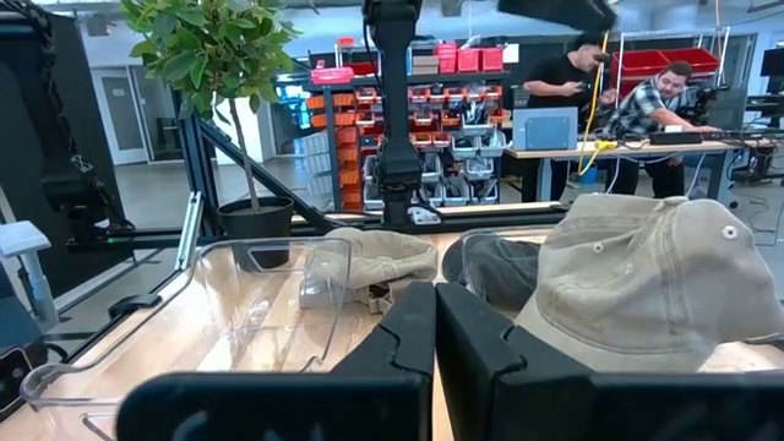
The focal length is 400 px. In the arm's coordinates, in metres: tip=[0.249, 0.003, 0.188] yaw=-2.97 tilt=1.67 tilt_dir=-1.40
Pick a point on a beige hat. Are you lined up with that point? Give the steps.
Beige hat: pixel (654, 288)
Spot straight below the gripper: below the image
Error right in the image ≈ 0.160 m
Error up in the image ≈ 0.149 m
Image right, in the arm's axes = (cos(yaw), sin(yaw)) = (cos(-2.97), sin(-2.97)) = (-0.985, -0.171)
Image up, in the arm's axes = (-sin(yaw), cos(yaw)) = (0.171, -0.985)
Move = error right × image right + error up × image up = 0.160 × (-0.985, -0.171) + 0.149 × (0.171, -0.985) = (-0.132, -0.174) m
Goal = tip + move = (0.249, 0.003) + (-0.132, -0.174) = (0.117, -0.171) m
Distance to move = √((-0.132)² + (-0.174)²) = 0.218 m
Lined up (within 0.02 m)? 0.218 ≥ 0.02, so no
